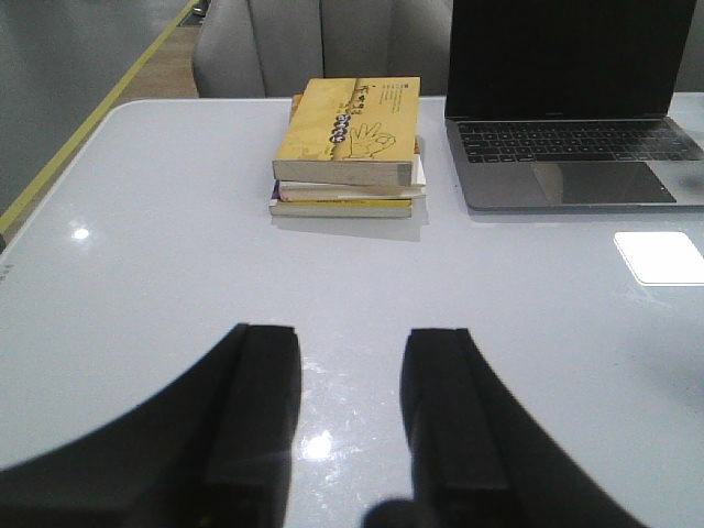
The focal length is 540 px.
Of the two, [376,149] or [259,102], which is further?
[259,102]

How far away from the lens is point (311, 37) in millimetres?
1041

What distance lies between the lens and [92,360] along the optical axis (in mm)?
435

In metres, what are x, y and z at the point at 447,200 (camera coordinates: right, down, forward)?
(0.105, -0.044, 0.604)

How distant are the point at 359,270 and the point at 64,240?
304 millimetres

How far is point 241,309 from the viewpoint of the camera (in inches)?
18.73

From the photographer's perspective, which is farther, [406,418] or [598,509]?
[406,418]

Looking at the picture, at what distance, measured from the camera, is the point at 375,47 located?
1.042 m

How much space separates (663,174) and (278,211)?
439mm

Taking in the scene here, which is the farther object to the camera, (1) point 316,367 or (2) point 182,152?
(2) point 182,152

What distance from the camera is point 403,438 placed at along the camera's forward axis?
1.237ft

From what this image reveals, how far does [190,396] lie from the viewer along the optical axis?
8.3cm

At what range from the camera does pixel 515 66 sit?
2.322 feet

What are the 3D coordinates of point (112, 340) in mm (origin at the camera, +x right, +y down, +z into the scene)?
(-199, 84, 450)

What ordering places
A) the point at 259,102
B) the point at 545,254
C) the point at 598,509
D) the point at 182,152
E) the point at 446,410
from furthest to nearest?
the point at 259,102 > the point at 182,152 > the point at 545,254 > the point at 446,410 > the point at 598,509

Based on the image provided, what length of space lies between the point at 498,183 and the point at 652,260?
175mm

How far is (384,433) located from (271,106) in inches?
21.67

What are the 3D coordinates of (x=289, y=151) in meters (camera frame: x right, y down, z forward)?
(-0.066, -0.093, 0.568)

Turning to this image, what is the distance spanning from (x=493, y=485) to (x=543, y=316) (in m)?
0.423

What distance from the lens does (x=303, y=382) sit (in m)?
0.415

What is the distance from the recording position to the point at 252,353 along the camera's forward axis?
104mm

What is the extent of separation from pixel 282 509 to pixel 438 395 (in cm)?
3.2

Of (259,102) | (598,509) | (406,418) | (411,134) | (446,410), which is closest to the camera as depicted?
(598,509)
